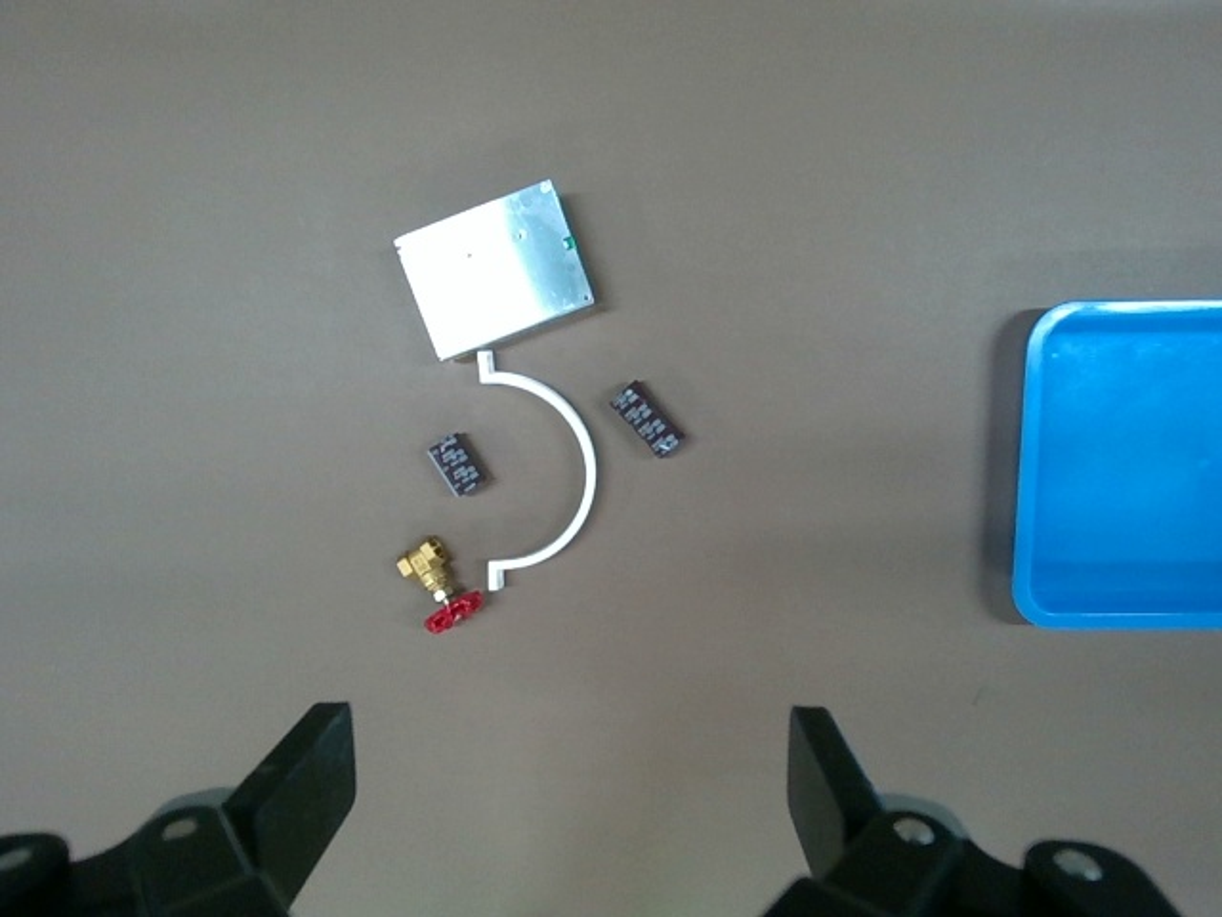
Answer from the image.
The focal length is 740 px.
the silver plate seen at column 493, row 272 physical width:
13.0 centimetres
